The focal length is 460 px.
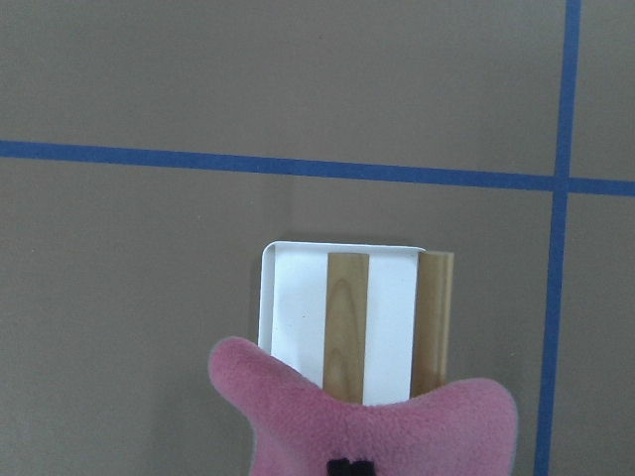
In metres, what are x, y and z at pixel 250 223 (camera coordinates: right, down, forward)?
(-0.042, -0.011, 0.290)

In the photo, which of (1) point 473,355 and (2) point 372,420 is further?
(1) point 473,355

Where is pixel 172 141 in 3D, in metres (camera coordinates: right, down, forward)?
(-0.090, -0.062, 0.286)

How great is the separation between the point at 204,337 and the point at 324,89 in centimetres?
17.4

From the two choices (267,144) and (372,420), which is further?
(267,144)

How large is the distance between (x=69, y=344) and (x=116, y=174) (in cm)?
11.0

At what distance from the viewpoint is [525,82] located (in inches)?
11.77

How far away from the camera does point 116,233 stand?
0.285 meters

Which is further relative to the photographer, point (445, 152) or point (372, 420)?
point (445, 152)

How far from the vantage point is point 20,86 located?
0.280 metres

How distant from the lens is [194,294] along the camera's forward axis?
28.9 centimetres

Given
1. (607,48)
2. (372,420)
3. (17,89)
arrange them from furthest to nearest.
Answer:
(607,48) → (17,89) → (372,420)

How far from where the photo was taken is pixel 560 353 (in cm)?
30.6

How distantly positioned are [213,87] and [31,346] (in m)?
0.196

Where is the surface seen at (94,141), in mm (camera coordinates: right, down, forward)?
(-137, -61, 283)

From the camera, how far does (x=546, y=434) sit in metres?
0.307

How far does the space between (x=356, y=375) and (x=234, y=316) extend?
0.480 feet

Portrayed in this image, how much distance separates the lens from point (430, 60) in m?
0.295

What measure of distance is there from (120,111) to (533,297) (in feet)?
0.945

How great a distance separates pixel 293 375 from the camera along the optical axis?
17.6 cm

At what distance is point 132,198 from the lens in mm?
286

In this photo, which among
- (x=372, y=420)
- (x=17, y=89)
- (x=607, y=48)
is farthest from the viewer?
(x=607, y=48)

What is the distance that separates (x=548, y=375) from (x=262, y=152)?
23.7 cm
